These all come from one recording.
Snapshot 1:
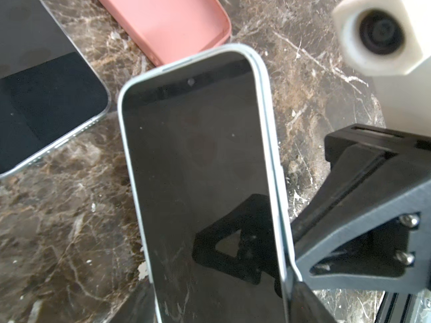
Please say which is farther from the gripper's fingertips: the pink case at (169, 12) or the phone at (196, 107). The pink case
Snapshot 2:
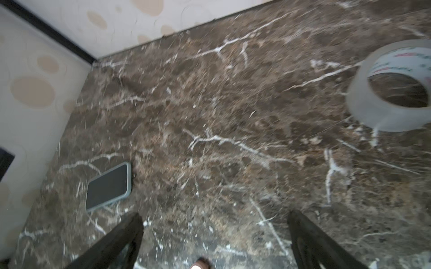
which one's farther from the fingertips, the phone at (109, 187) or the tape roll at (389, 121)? The phone
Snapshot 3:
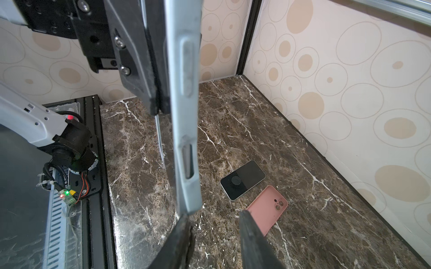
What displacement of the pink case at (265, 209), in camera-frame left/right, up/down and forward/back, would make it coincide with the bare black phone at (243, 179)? Left: 6.0 cm, up: 7.1 cm and forward: 4.1 cm
